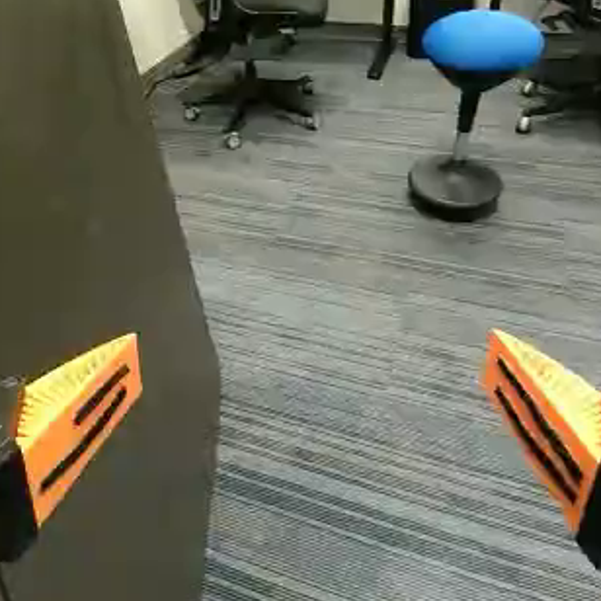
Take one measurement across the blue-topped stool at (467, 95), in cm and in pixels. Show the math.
Physical span: about 60.9 cm
Edge pixels: (433, 213), (492, 10)
Span in the image = sqrt((492 - 433)^2 + (213 - 10)^2) = 211 px
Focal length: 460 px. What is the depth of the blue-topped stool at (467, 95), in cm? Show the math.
Depth = focal length * physical span / span in the image = 460 * 60.9 / 211 = 132.8 cm
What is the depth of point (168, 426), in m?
0.687
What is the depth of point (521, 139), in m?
1.951
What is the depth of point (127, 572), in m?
0.524
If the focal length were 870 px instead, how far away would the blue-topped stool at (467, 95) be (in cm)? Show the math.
Depth = focal length * physical span / span in the image = 870 * 60.9 / 211 = 251.1 cm
